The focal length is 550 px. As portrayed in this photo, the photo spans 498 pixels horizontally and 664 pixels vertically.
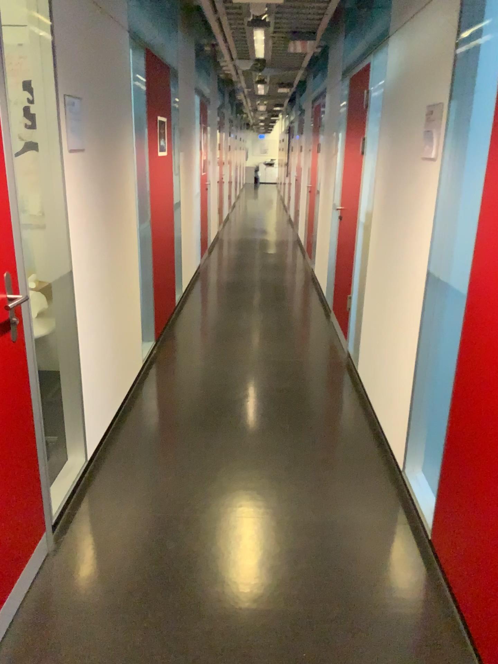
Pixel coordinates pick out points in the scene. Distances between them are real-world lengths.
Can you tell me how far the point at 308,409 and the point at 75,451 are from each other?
1.40 meters

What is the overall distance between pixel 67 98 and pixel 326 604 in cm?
219

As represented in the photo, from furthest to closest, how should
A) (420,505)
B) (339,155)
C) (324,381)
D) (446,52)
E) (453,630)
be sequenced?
1. (339,155)
2. (324,381)
3. (420,505)
4. (446,52)
5. (453,630)

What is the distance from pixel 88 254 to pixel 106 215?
33 centimetres

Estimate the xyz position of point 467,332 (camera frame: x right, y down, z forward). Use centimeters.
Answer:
(75, 2, 187)

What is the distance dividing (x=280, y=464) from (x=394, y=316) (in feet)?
3.18

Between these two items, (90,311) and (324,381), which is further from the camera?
(324,381)

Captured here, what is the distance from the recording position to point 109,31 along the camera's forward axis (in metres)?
2.65

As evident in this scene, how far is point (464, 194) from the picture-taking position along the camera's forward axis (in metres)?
2.15

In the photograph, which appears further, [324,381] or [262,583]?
[324,381]

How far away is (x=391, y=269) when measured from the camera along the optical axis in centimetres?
300

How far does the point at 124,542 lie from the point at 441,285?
5.50ft

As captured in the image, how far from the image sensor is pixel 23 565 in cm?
182

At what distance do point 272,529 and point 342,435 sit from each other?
3.02 ft

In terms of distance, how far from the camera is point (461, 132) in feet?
6.99

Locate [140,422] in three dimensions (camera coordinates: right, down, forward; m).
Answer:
(-0.62, 0.56, 3.14)

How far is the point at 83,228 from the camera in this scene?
246cm

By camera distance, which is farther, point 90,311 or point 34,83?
point 90,311

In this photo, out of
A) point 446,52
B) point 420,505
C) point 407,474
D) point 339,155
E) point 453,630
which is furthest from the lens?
point 339,155

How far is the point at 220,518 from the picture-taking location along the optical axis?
2338 mm

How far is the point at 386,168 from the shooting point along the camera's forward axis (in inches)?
123

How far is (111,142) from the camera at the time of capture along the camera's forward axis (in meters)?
2.80

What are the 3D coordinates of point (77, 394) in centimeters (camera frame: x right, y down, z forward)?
(-80, 33, 256)
